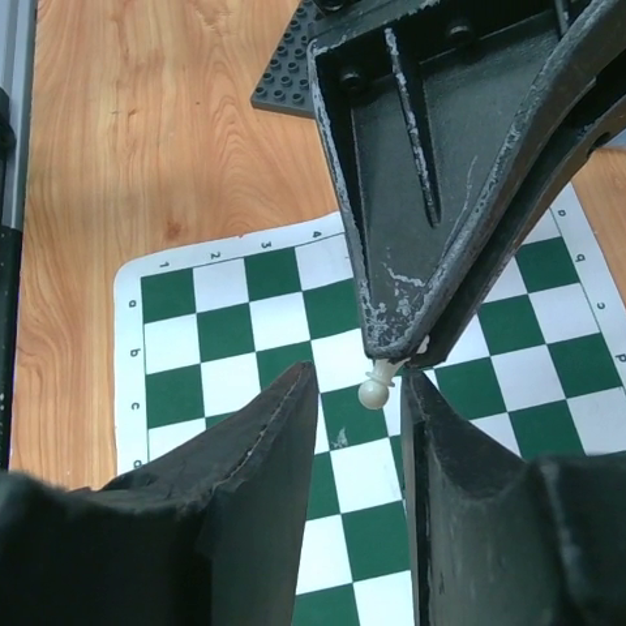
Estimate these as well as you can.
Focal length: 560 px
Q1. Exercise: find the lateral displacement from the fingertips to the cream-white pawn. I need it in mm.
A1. 5 mm to the right, approximately.

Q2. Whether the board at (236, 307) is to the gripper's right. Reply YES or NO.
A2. NO

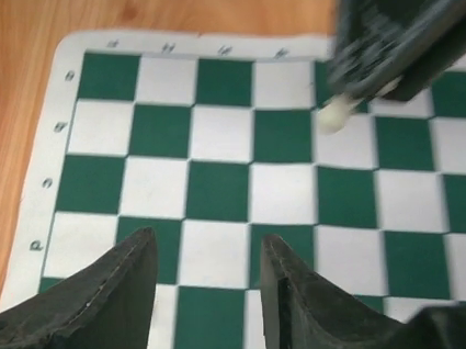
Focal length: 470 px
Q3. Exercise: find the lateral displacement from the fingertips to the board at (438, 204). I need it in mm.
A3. 128 mm to the right, approximately.

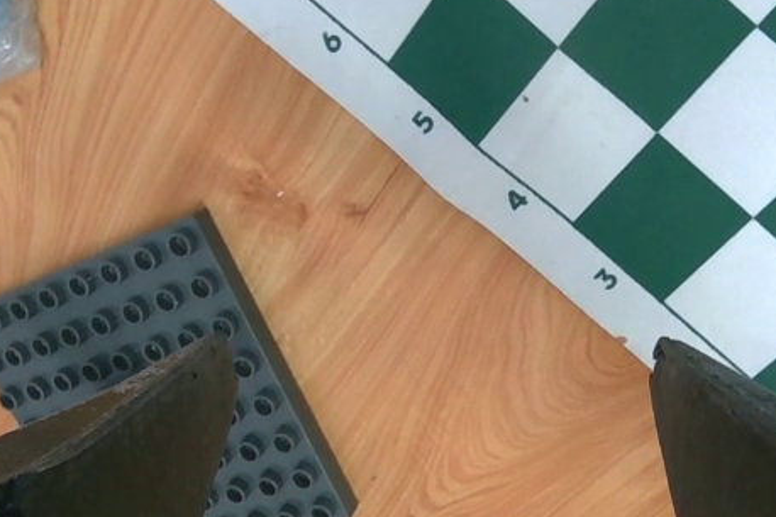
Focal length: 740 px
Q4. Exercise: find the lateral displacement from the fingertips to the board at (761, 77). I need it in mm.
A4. 85 mm to the right, approximately.

